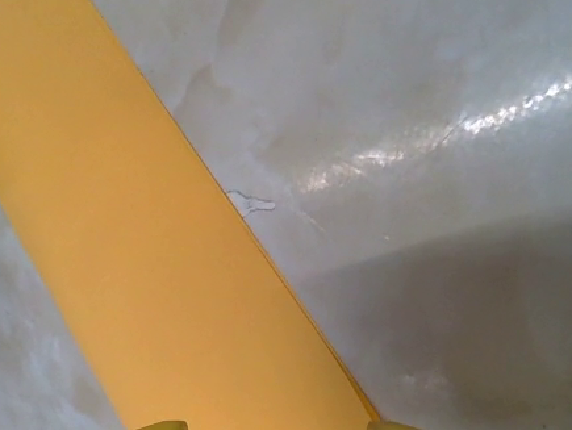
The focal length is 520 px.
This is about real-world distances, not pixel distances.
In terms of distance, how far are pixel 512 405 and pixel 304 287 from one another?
1.84 inches

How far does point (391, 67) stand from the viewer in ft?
0.292

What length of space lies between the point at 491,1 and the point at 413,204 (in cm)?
3.4

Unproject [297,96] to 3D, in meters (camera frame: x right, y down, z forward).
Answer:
(0.002, -0.023, 0.102)

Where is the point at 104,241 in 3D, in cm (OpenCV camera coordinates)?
(-5.6, 0.8, 15.9)

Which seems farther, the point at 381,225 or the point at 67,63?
the point at 67,63

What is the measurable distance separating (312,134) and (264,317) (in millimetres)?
47

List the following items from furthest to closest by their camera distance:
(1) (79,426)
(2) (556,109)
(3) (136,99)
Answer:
(1) (79,426) > (3) (136,99) > (2) (556,109)

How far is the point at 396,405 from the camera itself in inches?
4.21

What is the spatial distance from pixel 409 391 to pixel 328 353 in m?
0.020

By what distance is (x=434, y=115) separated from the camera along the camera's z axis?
3.41 inches

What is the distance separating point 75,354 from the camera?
0.638ft

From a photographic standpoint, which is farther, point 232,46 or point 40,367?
point 40,367

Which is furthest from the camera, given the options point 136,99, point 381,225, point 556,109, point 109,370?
point 109,370

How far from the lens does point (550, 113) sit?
0.250ft

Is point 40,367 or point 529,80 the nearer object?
point 529,80

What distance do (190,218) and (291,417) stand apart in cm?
5.7

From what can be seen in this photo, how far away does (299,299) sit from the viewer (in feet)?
0.380

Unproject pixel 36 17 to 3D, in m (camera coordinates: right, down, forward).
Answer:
(-0.071, -0.056, 0.148)

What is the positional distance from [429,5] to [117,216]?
10.4cm

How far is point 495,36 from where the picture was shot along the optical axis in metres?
0.078

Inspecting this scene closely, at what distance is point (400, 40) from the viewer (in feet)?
0.285

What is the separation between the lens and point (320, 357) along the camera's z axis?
4.59 inches
